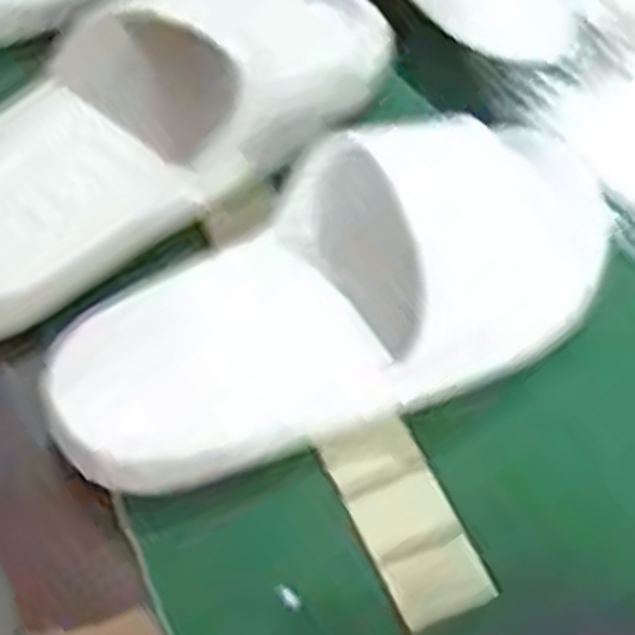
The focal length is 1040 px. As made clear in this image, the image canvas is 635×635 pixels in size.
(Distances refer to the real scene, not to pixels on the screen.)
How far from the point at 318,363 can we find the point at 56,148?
15.8 cm

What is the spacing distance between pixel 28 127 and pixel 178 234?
83 mm

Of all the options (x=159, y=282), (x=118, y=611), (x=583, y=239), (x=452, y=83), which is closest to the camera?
(x=118, y=611)

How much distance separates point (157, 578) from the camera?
0.396 m

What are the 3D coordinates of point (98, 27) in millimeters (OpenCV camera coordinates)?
(-100, -132, 484)

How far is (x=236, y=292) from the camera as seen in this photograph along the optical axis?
1.435ft

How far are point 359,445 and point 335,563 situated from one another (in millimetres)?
52

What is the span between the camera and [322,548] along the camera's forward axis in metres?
0.408

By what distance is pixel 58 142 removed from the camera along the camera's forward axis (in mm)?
478

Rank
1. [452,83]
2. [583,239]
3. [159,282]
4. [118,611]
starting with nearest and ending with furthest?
[118,611], [159,282], [583,239], [452,83]

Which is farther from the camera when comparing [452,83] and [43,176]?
[452,83]

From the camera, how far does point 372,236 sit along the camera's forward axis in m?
0.438

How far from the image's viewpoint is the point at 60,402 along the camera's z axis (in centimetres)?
39.9

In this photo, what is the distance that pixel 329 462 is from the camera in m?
0.424

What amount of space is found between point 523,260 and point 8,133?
0.781 feet

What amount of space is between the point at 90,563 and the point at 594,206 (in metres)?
0.278

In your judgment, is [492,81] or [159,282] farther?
[492,81]

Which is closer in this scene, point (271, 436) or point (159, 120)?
point (271, 436)

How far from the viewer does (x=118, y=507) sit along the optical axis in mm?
401

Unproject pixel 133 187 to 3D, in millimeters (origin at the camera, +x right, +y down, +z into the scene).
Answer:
(-83, -58, 472)

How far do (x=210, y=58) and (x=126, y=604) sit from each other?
10.10 inches

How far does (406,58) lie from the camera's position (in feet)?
1.789

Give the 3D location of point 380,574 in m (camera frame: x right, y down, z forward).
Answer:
(0.025, 0.101, 0.405)
